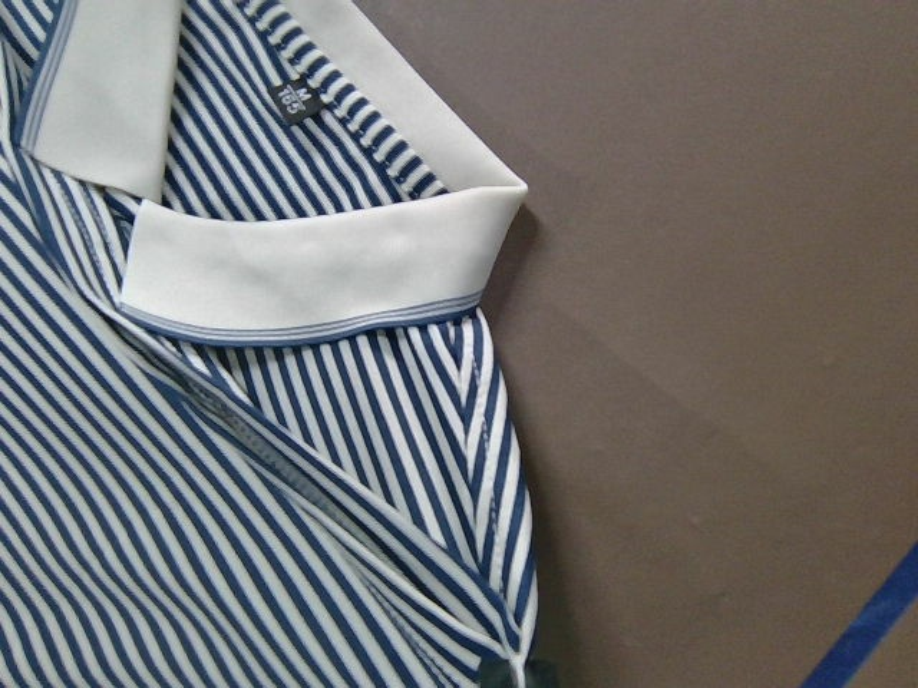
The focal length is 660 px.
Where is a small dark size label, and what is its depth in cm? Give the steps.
Pixel: (294, 98)
Opposite edges: (287, 80), (306, 118)
Span in the image = √((306 - 287)² + (118 - 80)²) = 42 px
Physical span ≈ 1.5 cm
Distance = focal length × physical span / span in the image = 660 × 1.5 / 42 = 23.6 cm
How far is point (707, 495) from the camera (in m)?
0.209
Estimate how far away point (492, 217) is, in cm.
21.1
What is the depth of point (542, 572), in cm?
21.1
